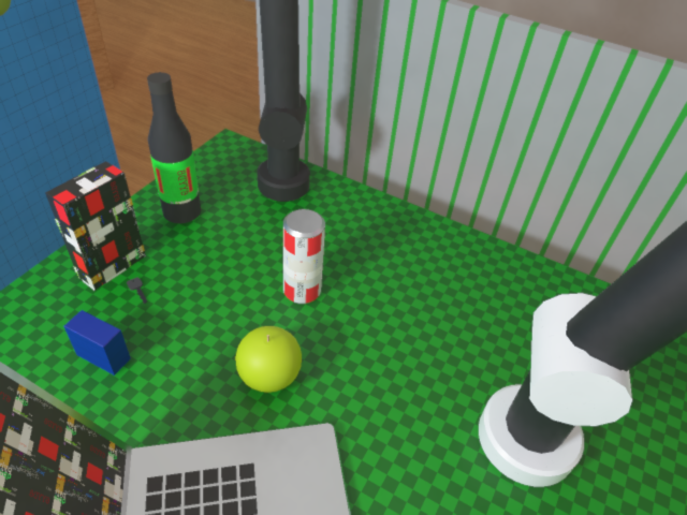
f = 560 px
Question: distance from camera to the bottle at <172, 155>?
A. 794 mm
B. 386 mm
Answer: A

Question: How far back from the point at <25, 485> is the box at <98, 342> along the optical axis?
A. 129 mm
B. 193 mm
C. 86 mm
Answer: B

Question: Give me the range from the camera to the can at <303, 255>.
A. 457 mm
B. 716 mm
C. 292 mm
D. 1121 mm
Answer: B

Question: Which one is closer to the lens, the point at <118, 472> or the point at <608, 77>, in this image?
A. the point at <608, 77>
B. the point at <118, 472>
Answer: B

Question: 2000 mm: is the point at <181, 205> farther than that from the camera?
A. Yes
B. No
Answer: B

